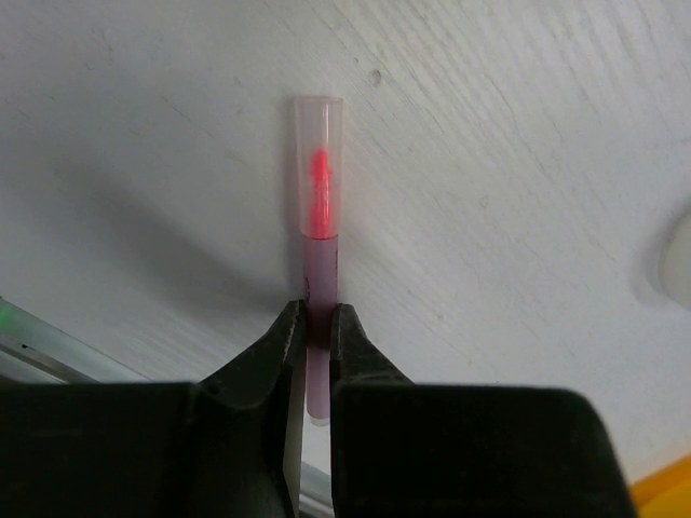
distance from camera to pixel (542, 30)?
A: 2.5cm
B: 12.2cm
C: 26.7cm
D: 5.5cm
B

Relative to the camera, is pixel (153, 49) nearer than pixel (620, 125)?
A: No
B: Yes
B

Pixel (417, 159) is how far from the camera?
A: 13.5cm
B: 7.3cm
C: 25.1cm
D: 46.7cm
A

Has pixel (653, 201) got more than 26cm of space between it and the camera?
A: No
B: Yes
A

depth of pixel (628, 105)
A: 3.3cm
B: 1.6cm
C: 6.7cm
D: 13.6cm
D

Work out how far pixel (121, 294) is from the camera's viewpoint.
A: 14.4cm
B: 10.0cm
A

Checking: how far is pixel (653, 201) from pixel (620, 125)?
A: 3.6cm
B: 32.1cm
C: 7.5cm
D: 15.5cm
A

